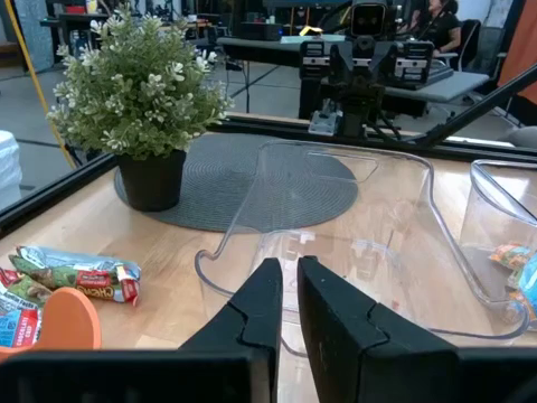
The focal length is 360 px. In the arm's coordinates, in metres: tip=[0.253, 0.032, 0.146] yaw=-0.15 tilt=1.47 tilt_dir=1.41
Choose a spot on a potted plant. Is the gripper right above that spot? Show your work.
Potted plant: pixel (141, 104)
Going straight down, the gripper lands: below the picture
Error right in the picture ≈ -0.123 m
Error up in the picture ≈ 0.287 m
Picture right, in the arm's axes = (cos(yaw), sin(yaw)) = (cos(-0.15), sin(-0.15)) = (0.989, -0.149)
Picture up, in the arm's axes = (-sin(yaw), cos(yaw)) = (0.149, 0.989)
Move = error right × picture right + error up × picture up = -0.123 × (0.989, -0.149) + 0.287 × (0.149, 0.989) = (-0.079, 0.302) m
New position = tip + move = (0.253, 0.032) + (-0.079, 0.302) = (0.174, 0.334) m
Distance to move = √((-0.079)² + 0.302²) = 0.312 m
Lined up (within 0.02 m)? 0.312 ≥ 0.02, so no
